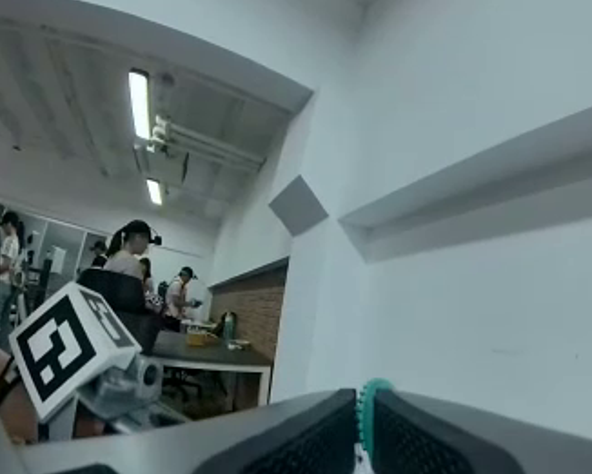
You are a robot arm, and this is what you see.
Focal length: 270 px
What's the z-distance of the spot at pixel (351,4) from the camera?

Looks like 1588 mm.

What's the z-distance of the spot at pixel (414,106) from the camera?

Looks like 793 mm.

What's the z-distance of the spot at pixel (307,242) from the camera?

Looks like 1239 mm.

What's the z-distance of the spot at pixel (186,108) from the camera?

Looks like 3323 mm.

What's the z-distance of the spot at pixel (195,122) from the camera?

Looks like 3582 mm.

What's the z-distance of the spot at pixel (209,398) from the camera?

Looks like 3012 mm.

